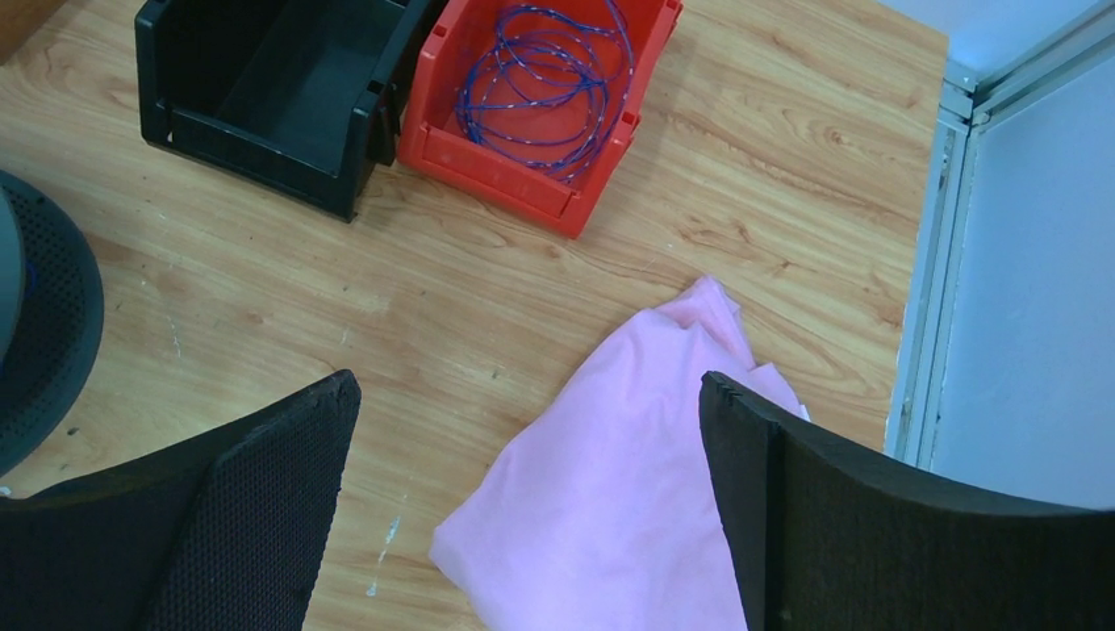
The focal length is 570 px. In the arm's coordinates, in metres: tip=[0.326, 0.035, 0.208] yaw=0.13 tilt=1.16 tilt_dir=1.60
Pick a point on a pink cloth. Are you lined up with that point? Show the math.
Pink cloth: at (583, 546)
Going straight down, the gripper lands at: (472, 434)
Gap right in the picture ≈ 0.060 m
Gap up in the picture ≈ -0.060 m
Picture right, in the arm's axes = (cos(yaw), sin(yaw)) = (cos(0.13), sin(0.13)) = (0.992, 0.130)
Picture up, in the arm's axes = (-sin(yaw), cos(yaw)) = (-0.130, 0.992)
Move = gap right × picture right + gap up × picture up = 0.060 × (0.992, 0.130) + (-0.060) × (-0.130, 0.992) = (0.067, -0.052) m
Target = tip + move = (0.326, 0.035) + (0.067, -0.052) = (0.393, -0.017) m
Distance to move = √(0.067² + (-0.052)²) = 0.085 m
Lined up (within 0.02 m)? 0.085 ≥ 0.02, so no
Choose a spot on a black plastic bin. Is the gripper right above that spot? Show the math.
Black plastic bin: at (276, 78)
Going straight down, the gripper lands at: (472, 434)
Gap right in the picture ≈ -0.133 m
Gap up in the picture ≈ 0.221 m
Picture right, in the arm's axes = (cos(yaw), sin(yaw)) = (cos(0.13), sin(0.13)) = (0.992, 0.130)
Picture up, in the arm's axes = (-sin(yaw), cos(yaw)) = (-0.130, 0.992)
Move = gap right × picture right + gap up × picture up = -0.133 × (0.992, 0.130) + 0.221 × (-0.130, 0.992) = (-0.161, 0.202) m
Target = tip + move = (0.326, 0.035) + (-0.161, 0.202) = (0.165, 0.237) m
Distance to move = √((-0.161)² + 0.202²) = 0.258 m
Lined up (within 0.02 m)? 0.258 ≥ 0.02, so no
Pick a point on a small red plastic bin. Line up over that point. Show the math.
Small red plastic bin: at (555, 203)
Going straight down, the gripper lands at: (472, 434)
Gap right in the picture ≈ 0.042 m
Gap up in the picture ≈ 0.135 m
Picture right, in the arm's axes = (cos(yaw), sin(yaw)) = (cos(0.13), sin(0.13)) = (0.992, 0.130)
Picture up, in the arm's axes = (-sin(yaw), cos(yaw)) = (-0.130, 0.992)
Move = gap right × picture right + gap up × picture up = 0.042 × (0.992, 0.130) + 0.135 × (-0.130, 0.992) = (0.024, 0.139) m
Target = tip + move = (0.326, 0.035) + (0.024, 0.139) = (0.350, 0.174) m
Distance to move = √(0.024² + 0.139²) = 0.141 m
Already lined up (within 0.02 m)? 0.141 ≥ 0.02, so no
